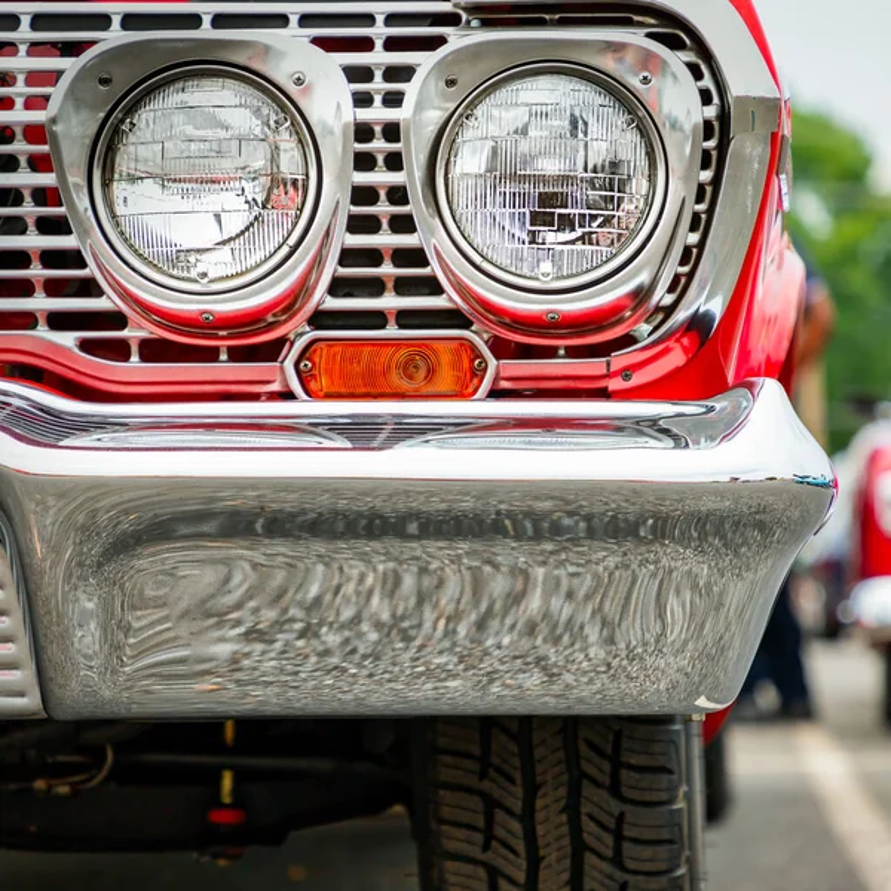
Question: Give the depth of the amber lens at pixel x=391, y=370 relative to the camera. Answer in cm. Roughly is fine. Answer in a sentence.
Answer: The camera sees the amber lens at pixel x=391, y=370 at a depth of 145 cm.

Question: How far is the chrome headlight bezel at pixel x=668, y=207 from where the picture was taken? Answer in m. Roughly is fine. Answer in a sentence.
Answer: In camera coordinates, the chrome headlight bezel at pixel x=668, y=207 has a depth of 1.43 m.

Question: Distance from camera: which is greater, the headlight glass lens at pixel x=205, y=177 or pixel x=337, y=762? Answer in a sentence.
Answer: Of the two, the headlight glass lens at pixel x=205, y=177 and pixel x=337, y=762, the farther is pixel x=337, y=762.

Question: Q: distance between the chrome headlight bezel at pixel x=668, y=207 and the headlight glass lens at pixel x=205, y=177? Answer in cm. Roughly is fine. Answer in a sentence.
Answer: A string stretched from the chrome headlight bezel at pixel x=668, y=207 to the headlight glass lens at pixel x=205, y=177 would measure 31 cm.

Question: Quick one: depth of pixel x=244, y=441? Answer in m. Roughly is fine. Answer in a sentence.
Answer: Looking through the camera, pixel x=244, y=441 is about 1.32 m away.

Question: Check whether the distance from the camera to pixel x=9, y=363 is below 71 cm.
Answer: No

